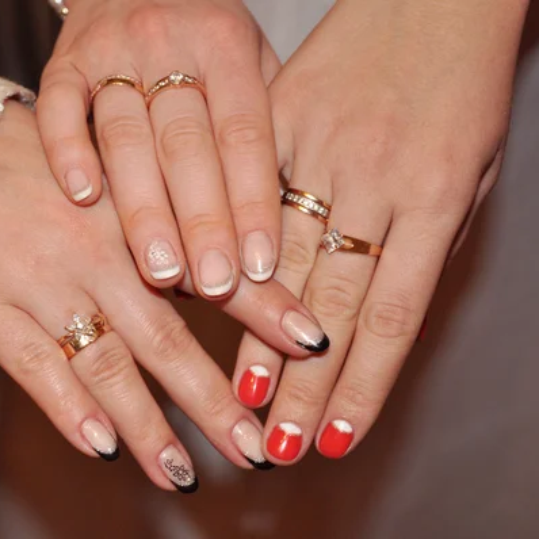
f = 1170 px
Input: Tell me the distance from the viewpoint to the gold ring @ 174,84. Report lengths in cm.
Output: 40.8 centimetres
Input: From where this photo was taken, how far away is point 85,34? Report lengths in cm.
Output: 42.9 centimetres
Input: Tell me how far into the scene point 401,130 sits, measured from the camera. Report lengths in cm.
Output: 40.2 centimetres
